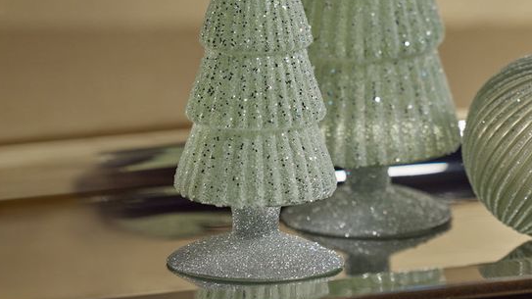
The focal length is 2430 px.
Prompt: How long is the tree pedestal base at (254, 252) in reality?
(a) 0.31 m (b) 0.64 m (c) 0.15 m (d) 0.07 m
Response: d

Prompt: So how far away from us is the tree pedestal base at (254, 252) in this picture?
(a) 1.01 m (b) 0.58 m
Response: a

